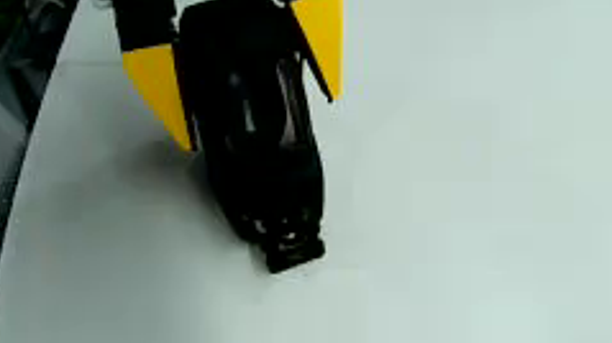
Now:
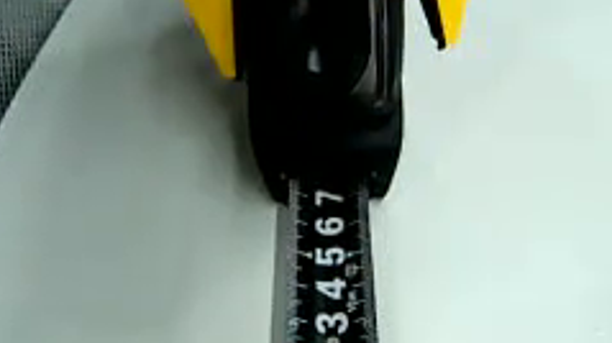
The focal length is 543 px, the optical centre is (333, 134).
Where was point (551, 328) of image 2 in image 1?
[473, 280]
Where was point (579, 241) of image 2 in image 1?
[479, 216]
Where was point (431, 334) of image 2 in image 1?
[384, 305]
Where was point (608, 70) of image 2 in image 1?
[477, 88]
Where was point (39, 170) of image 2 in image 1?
[47, 269]
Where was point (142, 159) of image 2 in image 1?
[130, 242]
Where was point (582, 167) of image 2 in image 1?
[470, 164]
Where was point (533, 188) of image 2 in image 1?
[435, 188]
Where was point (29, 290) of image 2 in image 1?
out of view
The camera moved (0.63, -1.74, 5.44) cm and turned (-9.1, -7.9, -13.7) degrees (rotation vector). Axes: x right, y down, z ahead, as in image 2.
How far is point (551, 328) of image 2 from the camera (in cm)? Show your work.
In image 1: (473, 280)
Lens distortion: too large to triangulate
Depth by eye: about 14.0 cm
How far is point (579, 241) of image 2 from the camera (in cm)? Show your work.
In image 1: (479, 216)
Lens distortion: too large to triangulate
Depth by eye: about 15.8 cm
